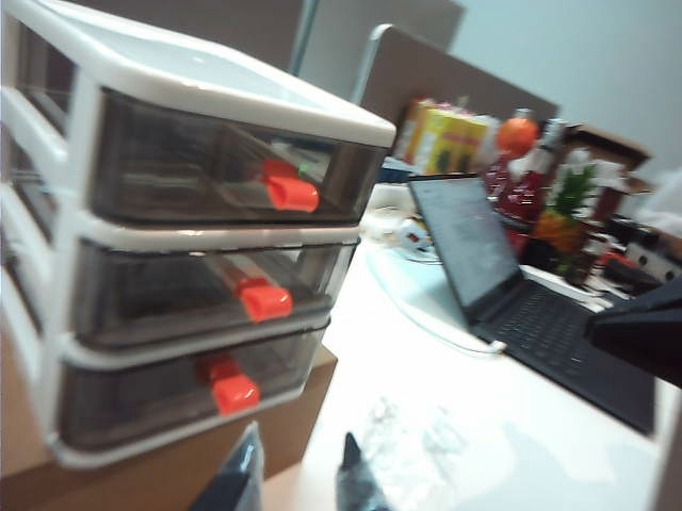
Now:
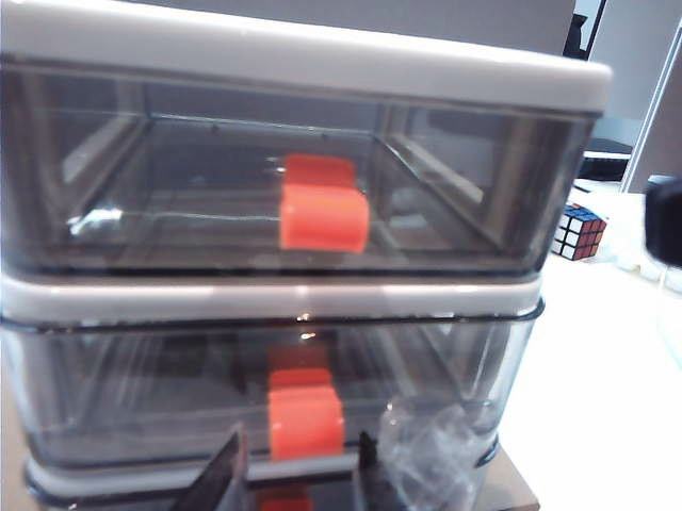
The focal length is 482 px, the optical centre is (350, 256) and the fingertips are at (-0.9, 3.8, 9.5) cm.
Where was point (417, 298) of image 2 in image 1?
[313, 235]
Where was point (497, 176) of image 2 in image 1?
[331, 171]
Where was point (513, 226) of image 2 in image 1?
[344, 197]
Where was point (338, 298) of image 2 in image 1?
[280, 235]
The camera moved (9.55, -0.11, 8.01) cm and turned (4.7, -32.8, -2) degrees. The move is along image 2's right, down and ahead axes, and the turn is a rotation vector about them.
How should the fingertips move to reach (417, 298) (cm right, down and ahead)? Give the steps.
Match in image 1: (313, 235)
Lens distortion: small
Corrected for the turn = (313, 235) rotated by (-4.7, 32.8, 2) degrees = (611, 280)
Parallax in x = 611 - 417 = 194 px
Pixels from centre = 611 - 350 = 261 px
Depth = (focal length * move right - pixels from centre * move ahead) / parallax = (482 * 9.55 - 261 * 8.01) / 194 = (4603.1 - 2090.61) / 194 = 2512.49 / 194 = 13.0 cm
Right of the camera = (x - centre x) * depth / focal length = (417 - 350) * 13.0 / 482 = 1.8 cm
Down from the camera = (y - centre y) * depth / focal length = (298 - 256) * 13.0 / 482 = 1.1 cm
From the fingertips = (right, down, depth) - fingertips = (1.8, 1.1, 13.0) - (-0.9, 3.8, 9.5) = (2.7, -2.7, 3.5) cm
Between the fingers? no
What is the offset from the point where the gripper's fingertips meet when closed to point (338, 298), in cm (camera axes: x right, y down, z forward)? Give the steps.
Match in image 1: (280, 235)
Lens distortion: small
Corrected for the turn = (280, 235) rotated by (-4.7, 32.8, 2) degrees = (570, 278)
Parallax in x = 570 - 338 = 232 px
Pixels from centre = 570 - 350 = 220 px
Depth = (focal length * move right - pixels from centre * move ahead) / parallax = (482 * 9.55 - 220 * 8.01) / 232 = (4603.1 - 1762.2) / 232 = 2840.9 / 232 = 12.2 cm
Right of the camera = (x - centre x) * depth / focal length = (338 - 350) * 12.2 / 482 = -0.3 cm
Down from the camera = (y - centre y) * depth / focal length = (298 - 256) * 12.2 / 482 = 1.1 cm
From the fingertips = (right, down, depth) - fingertips = (-0.3, 1.1, 12.2) - (-0.9, 3.8, 9.5) = (0.6, -2.7, 2.7) cm
Between the fingers? no
